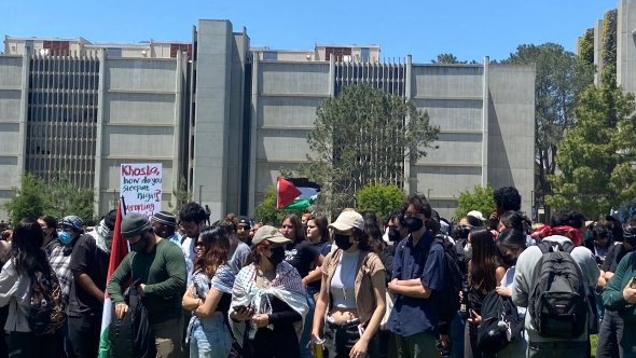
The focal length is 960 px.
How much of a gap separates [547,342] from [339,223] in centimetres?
182

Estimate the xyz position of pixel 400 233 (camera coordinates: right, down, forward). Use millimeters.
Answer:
(863, 568, 9961)

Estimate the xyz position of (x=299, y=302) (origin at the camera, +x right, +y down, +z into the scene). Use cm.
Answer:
(-13, 90, 695)

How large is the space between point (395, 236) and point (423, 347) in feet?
10.8

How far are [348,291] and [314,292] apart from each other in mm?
2923

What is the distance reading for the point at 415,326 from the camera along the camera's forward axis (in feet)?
24.0

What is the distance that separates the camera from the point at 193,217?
853cm

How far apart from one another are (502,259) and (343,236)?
138 centimetres

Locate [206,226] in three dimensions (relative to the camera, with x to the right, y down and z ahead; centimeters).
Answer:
(-102, 44, 880)

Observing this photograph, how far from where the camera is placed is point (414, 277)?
24.3ft

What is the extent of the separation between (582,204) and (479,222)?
57139 mm

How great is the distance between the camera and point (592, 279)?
7.48 metres

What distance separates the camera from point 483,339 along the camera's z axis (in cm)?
728

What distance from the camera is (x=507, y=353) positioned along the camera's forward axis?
7.45 metres

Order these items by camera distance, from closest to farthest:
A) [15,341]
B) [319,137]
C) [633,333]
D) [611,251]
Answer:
[633,333]
[15,341]
[611,251]
[319,137]

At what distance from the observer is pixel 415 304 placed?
7.36 metres

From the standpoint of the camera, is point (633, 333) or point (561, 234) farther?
point (561, 234)

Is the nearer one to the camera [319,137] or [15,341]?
[15,341]

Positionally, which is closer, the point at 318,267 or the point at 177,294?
the point at 177,294

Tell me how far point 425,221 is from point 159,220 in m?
2.29

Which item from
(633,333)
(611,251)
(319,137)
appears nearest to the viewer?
(633,333)

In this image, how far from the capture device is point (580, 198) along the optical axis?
64.6 metres

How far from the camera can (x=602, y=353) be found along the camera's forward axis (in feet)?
27.5
